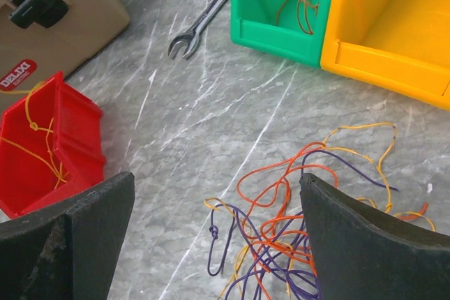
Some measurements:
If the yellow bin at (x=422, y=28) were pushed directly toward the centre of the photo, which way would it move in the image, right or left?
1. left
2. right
1
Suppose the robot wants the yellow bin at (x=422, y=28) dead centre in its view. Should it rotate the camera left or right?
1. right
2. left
1
